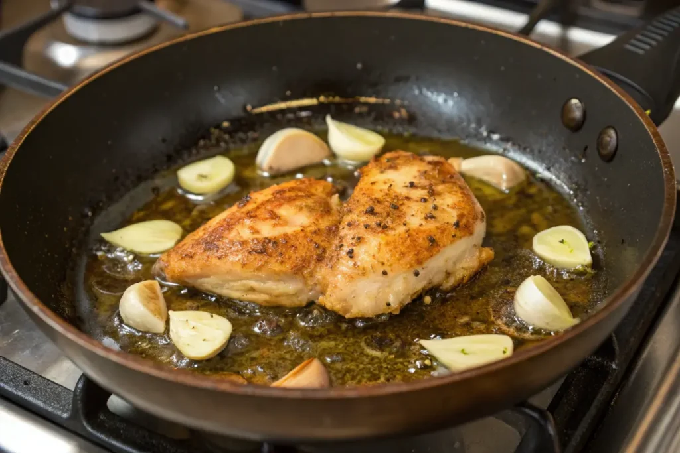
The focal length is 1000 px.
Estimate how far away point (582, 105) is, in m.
0.488
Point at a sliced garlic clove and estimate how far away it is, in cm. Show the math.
Pixel: (469, 350)
Endpoints: (429, 352), (513, 347)
Span in pixels = √((513 − 429)² + (352 − 347)²) = 84 px
True span ≈ 3.3 cm
Distance from the camera = focal length × true span ÷ span in pixels = 1000 × 3.3 ÷ 84 = 39.3 cm
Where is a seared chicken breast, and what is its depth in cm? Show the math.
Pixel: (260, 247)
Endpoints: (168, 280), (339, 217)
Span in pixels = √((339 − 168)² + (280 − 217)²) = 182 px
True span ≈ 8.0 cm
Distance from the camera = focal length × true span ÷ span in pixels = 1000 × 8.0 ÷ 182 = 44.0 cm
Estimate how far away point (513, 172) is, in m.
0.490
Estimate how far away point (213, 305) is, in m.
0.434
